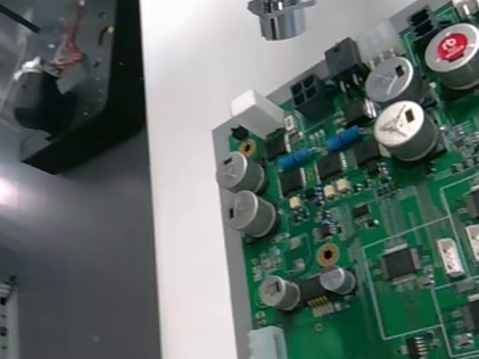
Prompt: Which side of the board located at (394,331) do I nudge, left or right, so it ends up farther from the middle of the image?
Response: Left

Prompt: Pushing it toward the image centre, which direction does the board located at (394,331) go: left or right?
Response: Left

